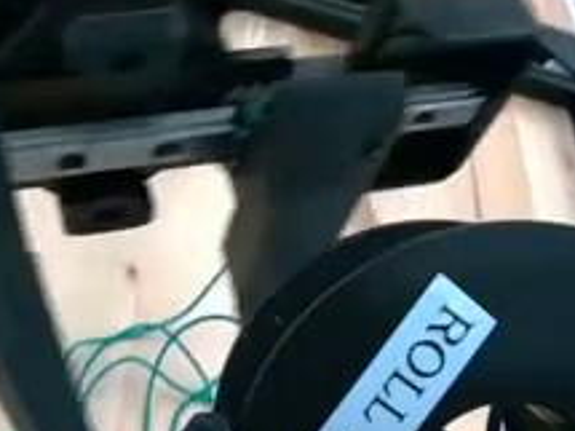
Operator: Please tell me the depth of point (x=480, y=376) as seen from the camera. Measure in centimetres. Round it. Format: JSON
Robot: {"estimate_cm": 10}
Operator: Distance of point (x=65, y=186) from the lens in centimetres? Round it. Format: JSON
Robot: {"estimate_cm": 19}
Operator: Estimate the distance between the camera and point (x=282, y=378). Measure in centimetres. Round it. Format: JSON
Robot: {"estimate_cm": 10}
Operator: If I'm looking through this camera, how far away is point (x=306, y=202) in centimetres? Round it. Format: JSON
Robot: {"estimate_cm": 17}
Operator: Which is closer to where the photo was taken from, point (x=528, y=22) or point (x=431, y=172)? Format: JSON
Robot: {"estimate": "point (x=528, y=22)"}
Operator: If I'm looking through this camera, how far away is point (x=322, y=424) in centimetres? Round it. Format: JSON
Robot: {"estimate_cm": 10}
